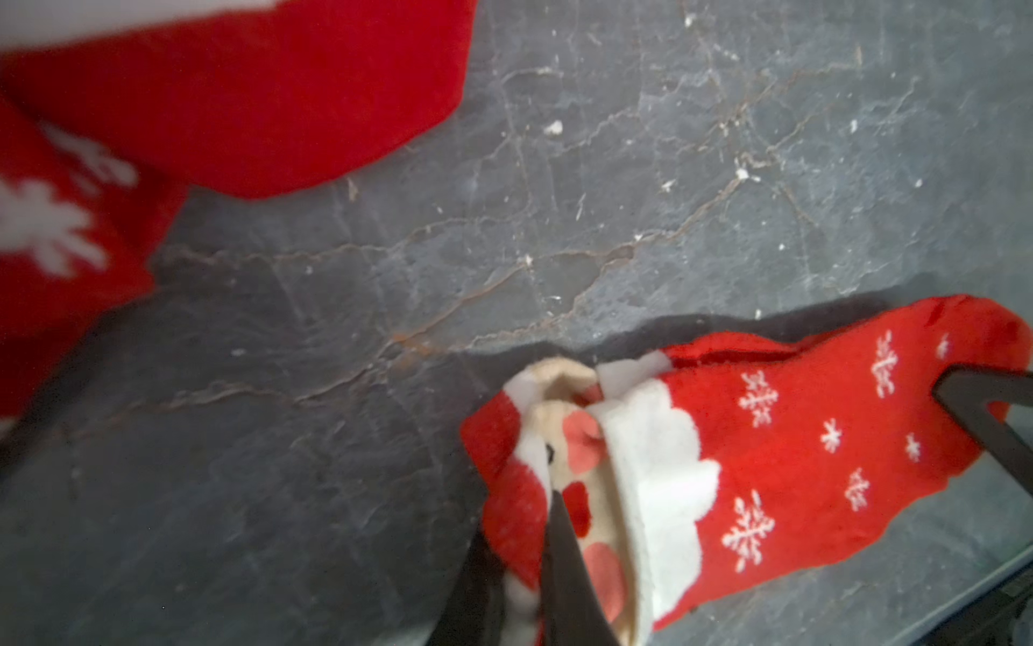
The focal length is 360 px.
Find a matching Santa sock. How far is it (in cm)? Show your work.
Location: (748, 458)
Endpoints: (738, 333), (776, 576)
Size in pixels = √((776 - 738)² + (576 - 333)²) = 246 px
Actual size ≈ 7.9 cm
Distance from the camera = focal length × actual size / size in pixels = 360 × 7.9 / 246 = 11.6 cm
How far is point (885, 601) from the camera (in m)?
0.18
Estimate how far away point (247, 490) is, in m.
0.08
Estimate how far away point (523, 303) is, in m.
0.10
